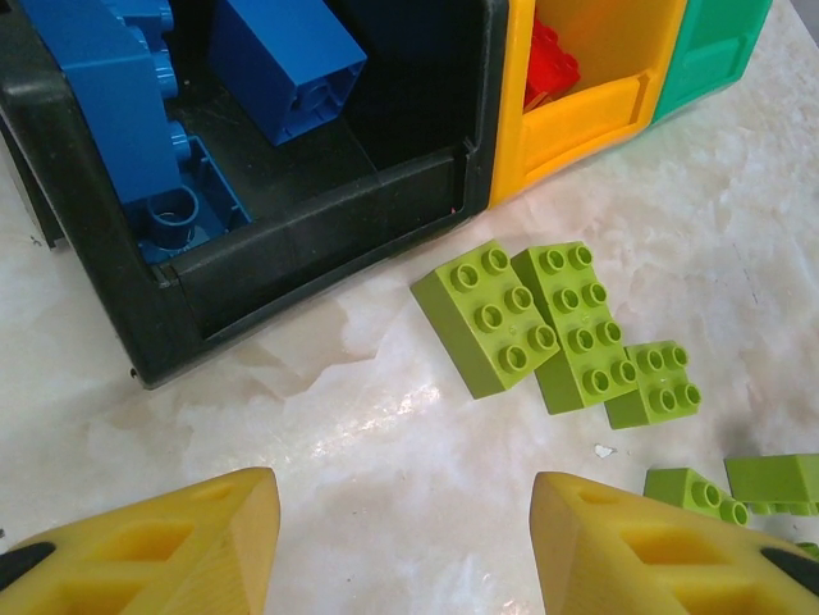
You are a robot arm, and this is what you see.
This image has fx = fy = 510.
### Say whether the six-stud lime brick at x=484, y=317 is less than 2.5 inches from the pincer tips.
no

### How should the jaws travel relative to themselves to get to the orange bin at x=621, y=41?
right by 3.8 inches; up by 3.2 inches; forward by 7.2 inches

